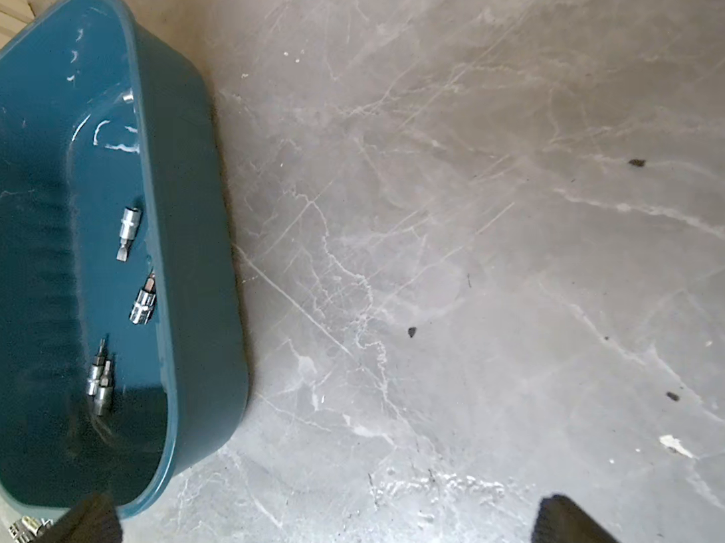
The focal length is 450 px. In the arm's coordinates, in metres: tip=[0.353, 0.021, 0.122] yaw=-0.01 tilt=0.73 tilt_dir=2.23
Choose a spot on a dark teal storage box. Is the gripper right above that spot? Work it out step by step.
Dark teal storage box: at (89, 132)
Spot straight below the gripper: (450, 407)
Error right in the image ≈ -0.246 m
Error up in the image ≈ 0.156 m
Image right, in the arm's axes = (cos(yaw), sin(yaw)) = (cos(-0.01), sin(-0.01)) = (1.000, -0.010)
Image up, in the arm's axes = (-sin(yaw), cos(yaw)) = (0.010, 1.000)
Move = error right × image right + error up × image up = -0.246 × (1.000, -0.010) + 0.156 × (0.010, 1.000) = (-0.244, 0.158) m
New position = tip + move = (0.353, 0.021) + (-0.244, 0.158) = (0.109, 0.179) m
Length of the move = √((-0.244)² + 0.158²) = 0.291 m
Lined up (within 0.02 m)? 0.291 ≥ 0.02, so no
